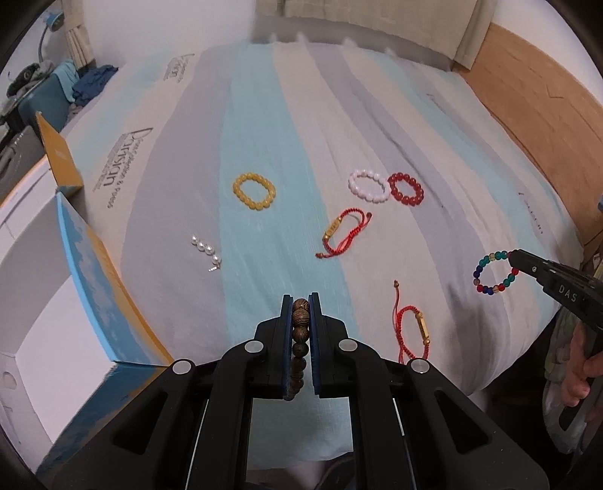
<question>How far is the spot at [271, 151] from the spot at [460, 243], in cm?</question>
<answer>It comes to 36.5 centimetres.</answer>
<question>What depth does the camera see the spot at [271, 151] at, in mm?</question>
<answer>379 millimetres from the camera.</answer>
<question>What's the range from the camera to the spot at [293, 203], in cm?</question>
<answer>About 32.1 centimetres from the camera.</answer>
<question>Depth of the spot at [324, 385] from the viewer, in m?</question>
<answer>0.062 metres, roughly.</answer>
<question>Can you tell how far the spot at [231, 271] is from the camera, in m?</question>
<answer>Approximately 0.264 metres.</answer>
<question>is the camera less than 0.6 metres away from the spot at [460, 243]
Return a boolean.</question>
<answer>true</answer>
